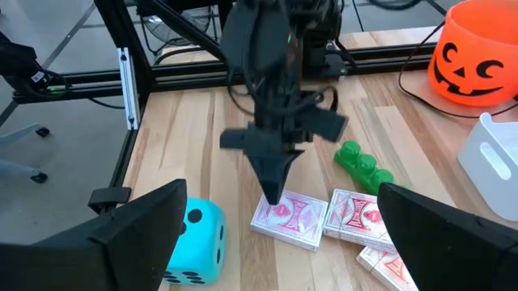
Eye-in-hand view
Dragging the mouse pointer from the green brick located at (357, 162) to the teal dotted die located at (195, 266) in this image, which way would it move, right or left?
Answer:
Left
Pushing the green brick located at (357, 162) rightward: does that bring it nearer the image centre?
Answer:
No
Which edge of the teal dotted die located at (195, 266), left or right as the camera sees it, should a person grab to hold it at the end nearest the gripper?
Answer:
Right
